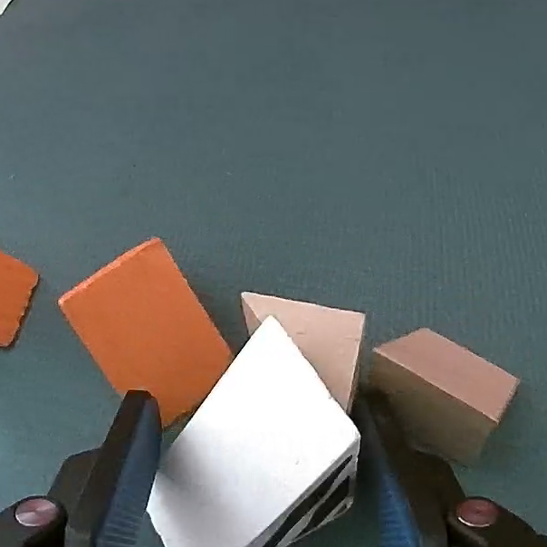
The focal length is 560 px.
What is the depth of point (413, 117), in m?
0.20
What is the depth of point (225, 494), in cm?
10.3
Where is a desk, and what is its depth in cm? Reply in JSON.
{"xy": [432, 154], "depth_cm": 18.9}
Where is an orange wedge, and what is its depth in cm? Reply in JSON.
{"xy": [146, 340], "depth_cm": 13.3}
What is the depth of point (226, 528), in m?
0.10
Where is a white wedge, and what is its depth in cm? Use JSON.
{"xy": [260, 448], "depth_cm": 10.0}
